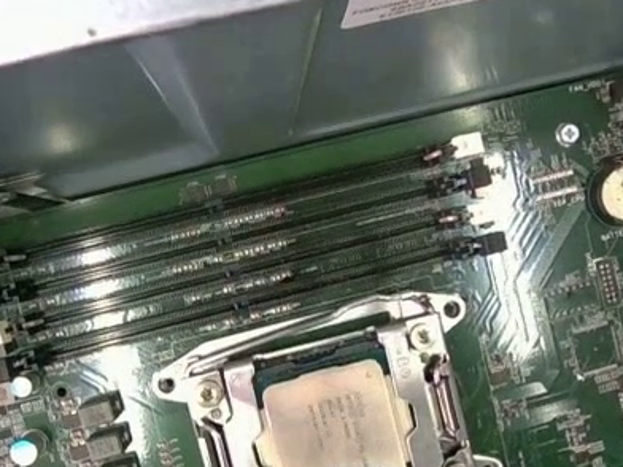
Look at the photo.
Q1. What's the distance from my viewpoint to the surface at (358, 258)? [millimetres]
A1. about 201 millimetres

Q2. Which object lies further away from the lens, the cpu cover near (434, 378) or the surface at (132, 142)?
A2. the cpu cover near (434, 378)

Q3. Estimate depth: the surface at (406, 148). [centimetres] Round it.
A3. about 20 centimetres

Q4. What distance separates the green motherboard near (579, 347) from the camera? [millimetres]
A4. about 208 millimetres

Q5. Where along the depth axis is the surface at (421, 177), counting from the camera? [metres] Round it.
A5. about 0.20 metres

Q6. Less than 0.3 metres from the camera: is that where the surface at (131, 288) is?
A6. yes

